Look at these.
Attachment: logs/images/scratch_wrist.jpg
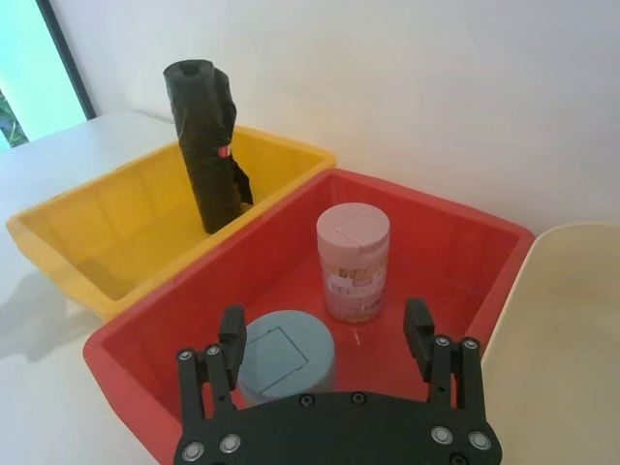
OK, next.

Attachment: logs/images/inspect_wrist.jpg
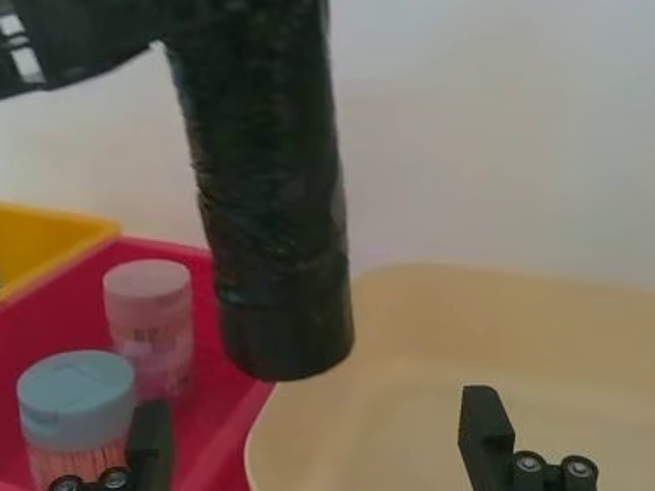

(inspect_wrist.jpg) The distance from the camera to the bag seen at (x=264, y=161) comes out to 19.4 cm.
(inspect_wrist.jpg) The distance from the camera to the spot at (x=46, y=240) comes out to 50.8 cm.
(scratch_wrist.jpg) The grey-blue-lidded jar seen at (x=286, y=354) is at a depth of 18.0 cm.
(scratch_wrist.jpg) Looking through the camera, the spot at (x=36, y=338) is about 30.5 cm away.
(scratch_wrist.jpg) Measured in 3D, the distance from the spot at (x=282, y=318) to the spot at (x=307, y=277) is 13.6 cm.
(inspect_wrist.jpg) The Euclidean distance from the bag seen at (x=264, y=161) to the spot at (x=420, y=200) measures 32.0 cm.
